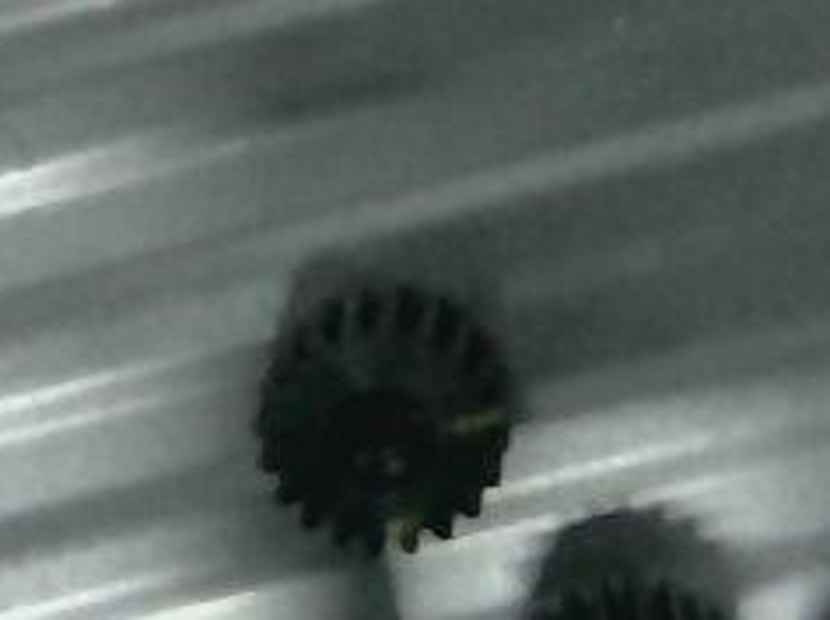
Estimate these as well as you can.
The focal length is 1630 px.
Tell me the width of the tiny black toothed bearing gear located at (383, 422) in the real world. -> ~2.1 centimeters
